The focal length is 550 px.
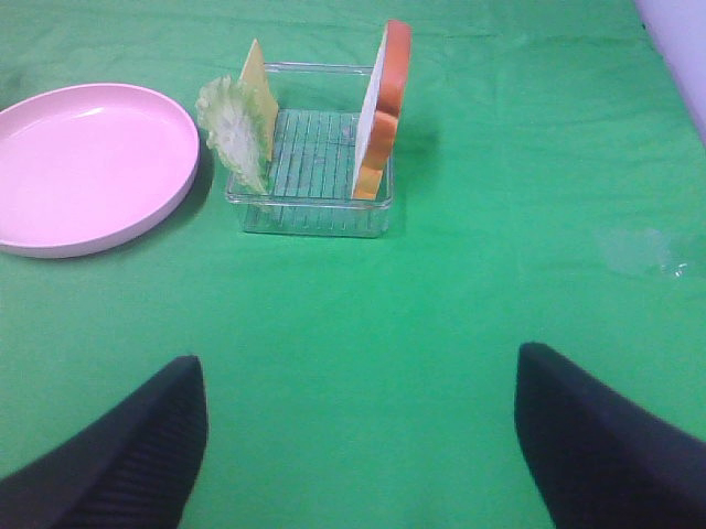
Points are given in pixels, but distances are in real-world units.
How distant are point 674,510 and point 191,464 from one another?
0.271ft

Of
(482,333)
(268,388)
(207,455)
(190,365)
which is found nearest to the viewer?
(190,365)

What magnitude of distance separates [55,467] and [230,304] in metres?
0.348

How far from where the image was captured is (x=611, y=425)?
84 mm

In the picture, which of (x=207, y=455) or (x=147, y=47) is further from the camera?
(x=147, y=47)

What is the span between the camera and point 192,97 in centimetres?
58.5

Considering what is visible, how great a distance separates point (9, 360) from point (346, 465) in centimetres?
24.5

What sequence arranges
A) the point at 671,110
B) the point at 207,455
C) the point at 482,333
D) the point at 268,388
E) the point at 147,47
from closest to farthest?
the point at 207,455 → the point at 268,388 → the point at 482,333 → the point at 671,110 → the point at 147,47

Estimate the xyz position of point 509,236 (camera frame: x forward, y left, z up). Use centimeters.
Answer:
(47.1, -13.4, 0.7)

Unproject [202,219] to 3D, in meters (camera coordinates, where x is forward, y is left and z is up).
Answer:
(0.474, 0.129, 0.021)

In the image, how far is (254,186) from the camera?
17.67 inches

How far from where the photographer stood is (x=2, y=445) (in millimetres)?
350

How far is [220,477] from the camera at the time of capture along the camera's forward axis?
0.340m

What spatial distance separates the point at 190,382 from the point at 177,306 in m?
0.326

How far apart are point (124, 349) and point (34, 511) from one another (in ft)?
1.162

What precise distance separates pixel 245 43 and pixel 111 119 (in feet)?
0.635

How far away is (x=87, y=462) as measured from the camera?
0.252 ft

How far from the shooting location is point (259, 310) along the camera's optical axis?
1.366 ft

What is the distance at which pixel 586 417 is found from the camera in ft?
0.293

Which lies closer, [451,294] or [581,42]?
[451,294]

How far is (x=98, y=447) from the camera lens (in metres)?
0.081

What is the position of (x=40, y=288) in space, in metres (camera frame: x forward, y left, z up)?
(0.425, 0.239, -0.034)

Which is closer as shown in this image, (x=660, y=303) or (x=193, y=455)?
(x=193, y=455)
